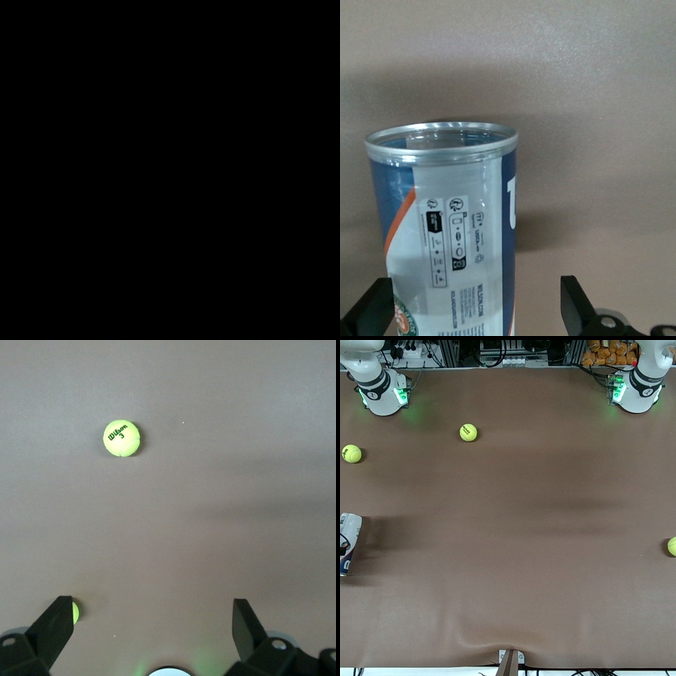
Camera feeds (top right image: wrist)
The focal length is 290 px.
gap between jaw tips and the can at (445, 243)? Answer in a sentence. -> The can at (445, 243) lies roughly 50 mm from the fingertips.
